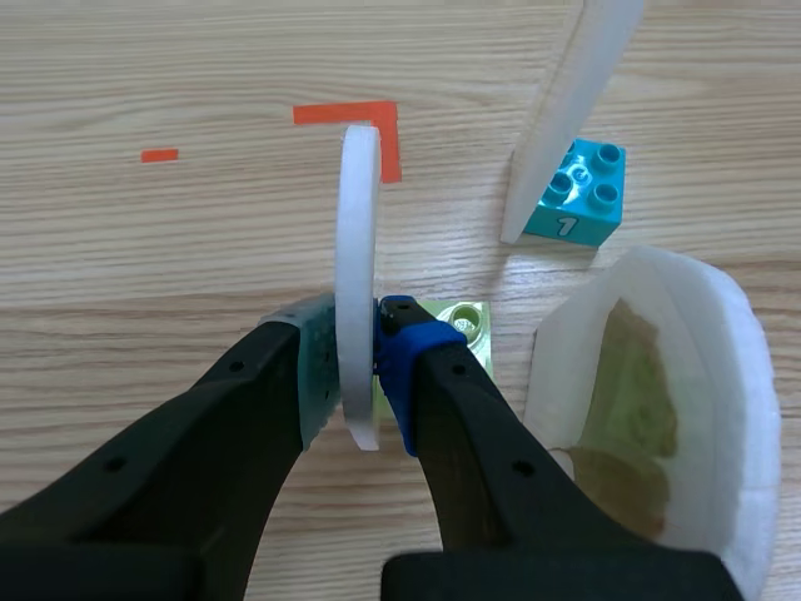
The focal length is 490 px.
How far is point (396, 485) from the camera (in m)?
0.156
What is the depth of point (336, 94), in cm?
20.7
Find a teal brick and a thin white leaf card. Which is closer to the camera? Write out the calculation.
Teal brick: at (578, 194), depth: about 17.0 cm
Thin white leaf card: at (357, 212), depth: about 8.6 cm
Comparison: 8.6 < 17.0
Closer to the camera: thin white leaf card
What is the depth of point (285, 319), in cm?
9.7
